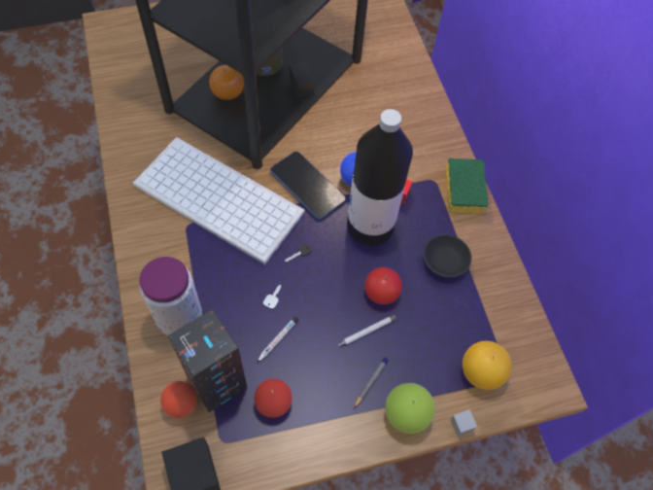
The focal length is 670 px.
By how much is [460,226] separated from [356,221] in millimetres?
213

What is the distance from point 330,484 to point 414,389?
736 millimetres

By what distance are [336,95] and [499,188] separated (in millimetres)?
519

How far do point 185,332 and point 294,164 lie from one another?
47.6cm

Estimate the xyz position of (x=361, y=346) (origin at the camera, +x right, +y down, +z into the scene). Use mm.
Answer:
(60, 171, 1136)

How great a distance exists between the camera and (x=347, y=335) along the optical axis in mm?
1145

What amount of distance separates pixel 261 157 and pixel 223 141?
0.09 m

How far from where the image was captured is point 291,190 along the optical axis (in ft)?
4.17

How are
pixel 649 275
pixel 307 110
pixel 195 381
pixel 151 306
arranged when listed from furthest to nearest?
pixel 307 110, pixel 649 275, pixel 151 306, pixel 195 381

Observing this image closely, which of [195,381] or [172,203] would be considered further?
[172,203]

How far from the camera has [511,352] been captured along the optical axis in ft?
3.75

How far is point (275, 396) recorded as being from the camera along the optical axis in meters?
1.03

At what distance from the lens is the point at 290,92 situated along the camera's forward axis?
138.5 cm

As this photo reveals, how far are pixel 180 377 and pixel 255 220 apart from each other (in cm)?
31.1

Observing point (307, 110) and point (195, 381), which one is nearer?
point (195, 381)

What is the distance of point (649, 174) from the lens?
3.616ft

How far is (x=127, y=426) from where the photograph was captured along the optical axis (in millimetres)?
1710

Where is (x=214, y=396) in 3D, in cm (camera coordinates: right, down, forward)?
(-17.1, 23.0, 102.3)

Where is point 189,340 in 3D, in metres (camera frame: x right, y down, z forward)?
(-0.190, 0.132, 0.929)

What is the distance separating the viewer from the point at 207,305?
1.16m

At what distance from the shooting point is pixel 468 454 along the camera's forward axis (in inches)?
67.33

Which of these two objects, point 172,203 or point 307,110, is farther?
point 307,110

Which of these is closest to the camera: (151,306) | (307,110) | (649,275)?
(151,306)
